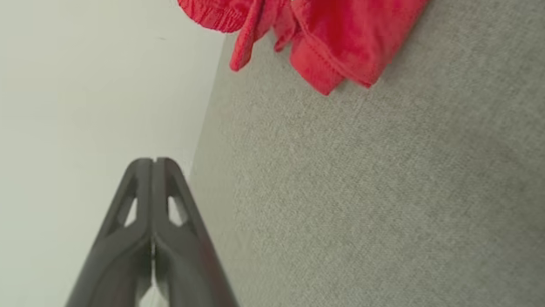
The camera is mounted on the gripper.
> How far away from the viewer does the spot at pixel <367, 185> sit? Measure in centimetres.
About 19.5 cm.
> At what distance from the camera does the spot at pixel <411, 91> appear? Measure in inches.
The depth is 6.9 in.
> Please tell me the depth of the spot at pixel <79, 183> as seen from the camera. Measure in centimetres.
It's 63.9 cm away.
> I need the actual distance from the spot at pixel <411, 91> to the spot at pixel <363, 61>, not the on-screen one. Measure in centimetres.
Roughly 2.0 cm.
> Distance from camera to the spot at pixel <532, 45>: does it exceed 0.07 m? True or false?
True
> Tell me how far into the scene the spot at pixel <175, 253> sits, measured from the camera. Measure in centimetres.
I'd estimate 7.4 cm.
